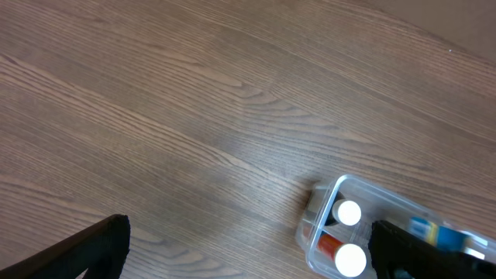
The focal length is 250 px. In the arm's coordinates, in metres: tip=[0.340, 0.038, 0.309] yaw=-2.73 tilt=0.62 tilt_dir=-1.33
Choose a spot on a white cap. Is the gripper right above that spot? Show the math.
White cap: at (350, 259)
Going straight down, the gripper lands at: (223, 191)
Offset right in the image ≈ 0.137 m
Offset up in the image ≈ -0.067 m
Image right, in the arm's axes = (cos(yaw), sin(yaw)) = (cos(-2.73), sin(-2.73)) = (-0.916, -0.400)
Image up, in the arm's axes = (-sin(yaw), cos(yaw)) = (0.400, -0.916)
Move = offset right × image right + offset up × image up = 0.137 × (-0.916, -0.400) + (-0.067) × (0.400, -0.916) = (-0.152, 0.007) m
Goal = tip + move = (0.340, 0.038) + (-0.152, 0.007) = (0.188, 0.045) m
Length of the move = √((-0.152)² + 0.007²) = 0.152 m
Lined up (within 0.02 m)? 0.152 ≥ 0.02, so no
